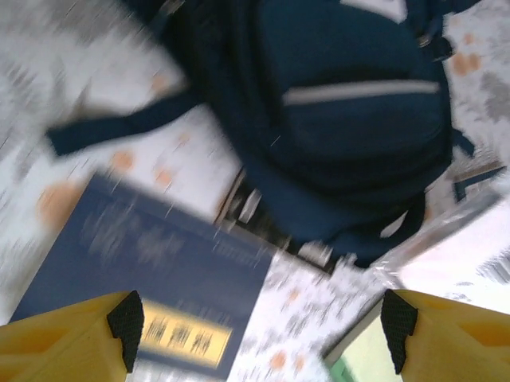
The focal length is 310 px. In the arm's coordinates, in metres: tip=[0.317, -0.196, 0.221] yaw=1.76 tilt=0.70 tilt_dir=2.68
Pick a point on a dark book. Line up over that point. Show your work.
Dark book: at (197, 274)
Going straight down, the gripper lands at: (159, 250)
Gap right in the picture ≈ 0.034 m
Gap up in the picture ≈ -0.024 m
Picture right, in the arm's axes = (cos(yaw), sin(yaw)) = (cos(1.76), sin(1.76)) = (-0.188, 0.982)
Picture up, in the arm's axes = (-sin(yaw), cos(yaw)) = (-0.982, -0.188)
Move = gap right × picture right + gap up × picture up = 0.034 × (-0.188, 0.982) + (-0.024) × (-0.982, -0.188) = (0.017, 0.038) m
Goal = tip + move = (0.317, -0.196) + (0.017, 0.038) = (0.334, -0.158) m
Length of the move = √(0.017² + 0.038²) = 0.042 m
Already lined up (within 0.02 m)? 0.042 ≥ 0.02, so no
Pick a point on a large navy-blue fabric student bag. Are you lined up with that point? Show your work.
Large navy-blue fabric student bag: at (327, 93)
Going straight down, the gripper lands at: (159, 250)
Gap right in the picture ≈ 0.125 m
Gap up in the picture ≈ 0.133 m
Picture right, in the arm's axes = (cos(yaw), sin(yaw)) = (cos(1.76), sin(1.76)) = (-0.188, 0.982)
Picture up, in the arm's axes = (-sin(yaw), cos(yaw)) = (-0.982, -0.188)
Move = gap right × picture right + gap up × picture up = 0.125 × (-0.188, 0.982) + 0.133 × (-0.982, -0.188) = (-0.154, 0.098) m
Goal = tip + move = (0.317, -0.196) + (-0.154, 0.098) = (0.163, -0.098) m
Length of the move = √((-0.154)² + 0.098²) = 0.183 m
Lined up (within 0.02 m)? 0.183 ≥ 0.02, so no
